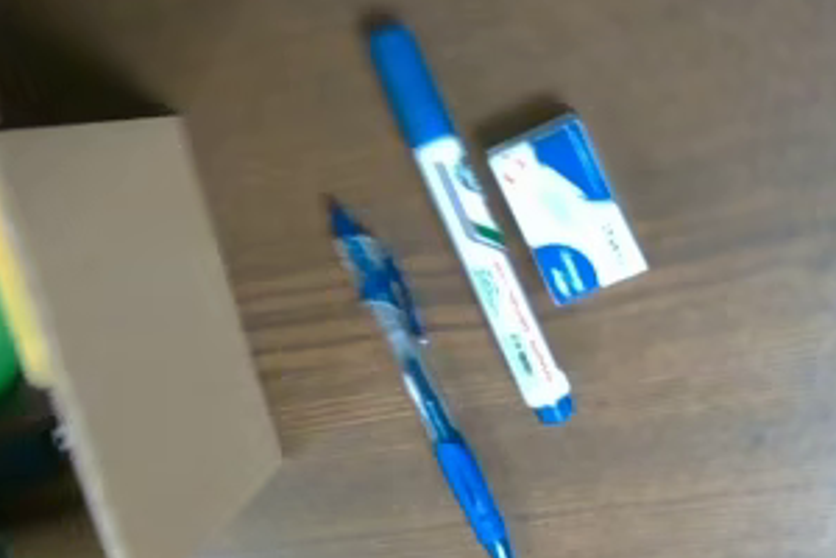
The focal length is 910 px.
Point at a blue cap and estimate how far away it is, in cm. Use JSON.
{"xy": [408, 79], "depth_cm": 28.9}
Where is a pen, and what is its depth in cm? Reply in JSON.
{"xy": [377, 274], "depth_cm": 31.2}
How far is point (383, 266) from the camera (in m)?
0.313
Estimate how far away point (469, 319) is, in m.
0.315
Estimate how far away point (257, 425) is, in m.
0.328
